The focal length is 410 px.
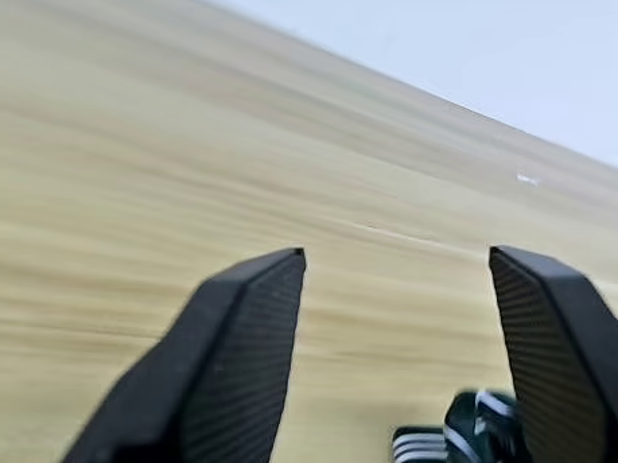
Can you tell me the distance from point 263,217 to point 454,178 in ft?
0.70

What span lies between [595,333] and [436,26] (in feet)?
1.54

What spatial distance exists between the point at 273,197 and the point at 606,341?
0.22 m

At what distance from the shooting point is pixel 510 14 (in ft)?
1.44

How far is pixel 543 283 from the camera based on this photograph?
6.6 centimetres

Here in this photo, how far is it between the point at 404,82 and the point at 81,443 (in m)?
0.50

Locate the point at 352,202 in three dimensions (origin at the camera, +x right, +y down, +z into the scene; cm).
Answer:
(3.1, -2.0, 28.5)

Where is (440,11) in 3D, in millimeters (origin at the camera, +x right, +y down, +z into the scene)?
(144, -241, 436)

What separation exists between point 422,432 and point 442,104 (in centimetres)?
42.6

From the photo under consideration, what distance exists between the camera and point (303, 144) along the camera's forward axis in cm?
31.8

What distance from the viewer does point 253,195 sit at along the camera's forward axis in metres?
0.26

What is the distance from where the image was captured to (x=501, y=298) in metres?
0.09

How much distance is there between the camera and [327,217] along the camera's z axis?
0.868 ft

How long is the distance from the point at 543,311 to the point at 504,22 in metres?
0.49

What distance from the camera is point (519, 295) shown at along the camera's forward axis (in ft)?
0.25

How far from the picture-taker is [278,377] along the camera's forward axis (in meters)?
0.09

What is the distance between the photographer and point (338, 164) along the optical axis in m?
0.31

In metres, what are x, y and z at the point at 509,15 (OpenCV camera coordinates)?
(0.225, -0.244, 0.439)
